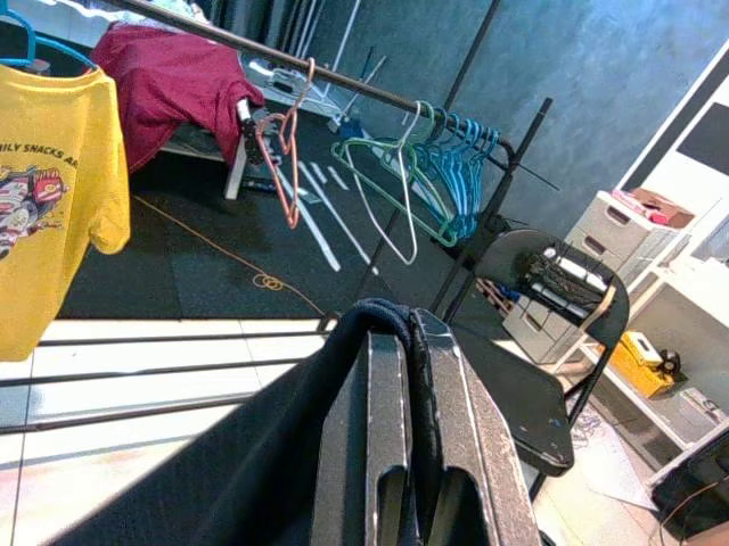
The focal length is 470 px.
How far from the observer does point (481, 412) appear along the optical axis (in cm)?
7.6

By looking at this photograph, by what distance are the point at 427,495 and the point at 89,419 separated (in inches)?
46.29

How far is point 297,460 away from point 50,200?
663 mm

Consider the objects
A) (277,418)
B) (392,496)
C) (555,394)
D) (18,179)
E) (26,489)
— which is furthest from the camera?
(555,394)

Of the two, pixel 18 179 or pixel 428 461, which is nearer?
pixel 428 461

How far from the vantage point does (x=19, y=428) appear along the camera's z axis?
0.942m

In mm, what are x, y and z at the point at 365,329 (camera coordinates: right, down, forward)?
(0, 13, 101)

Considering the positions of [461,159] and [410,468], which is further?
[461,159]

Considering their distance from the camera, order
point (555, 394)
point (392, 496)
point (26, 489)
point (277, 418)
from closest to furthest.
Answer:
point (392, 496), point (277, 418), point (26, 489), point (555, 394)

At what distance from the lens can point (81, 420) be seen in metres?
1.006

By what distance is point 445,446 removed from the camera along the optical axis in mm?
68

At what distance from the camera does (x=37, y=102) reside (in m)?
0.533

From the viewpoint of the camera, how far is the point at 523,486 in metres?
0.068

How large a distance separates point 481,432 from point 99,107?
0.660m

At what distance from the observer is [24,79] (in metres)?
0.518

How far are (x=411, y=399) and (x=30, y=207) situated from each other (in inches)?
27.19

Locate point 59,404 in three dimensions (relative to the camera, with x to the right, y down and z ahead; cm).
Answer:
(-68.6, 30.0, 102.3)

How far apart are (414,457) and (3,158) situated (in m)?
0.676

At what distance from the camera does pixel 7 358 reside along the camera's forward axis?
710 mm

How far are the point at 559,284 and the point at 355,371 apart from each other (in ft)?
3.717

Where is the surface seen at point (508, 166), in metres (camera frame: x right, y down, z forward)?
(0.310, -0.228, 1.010)

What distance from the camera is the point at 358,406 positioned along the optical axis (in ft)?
0.243

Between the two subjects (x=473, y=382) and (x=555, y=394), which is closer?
(x=473, y=382)
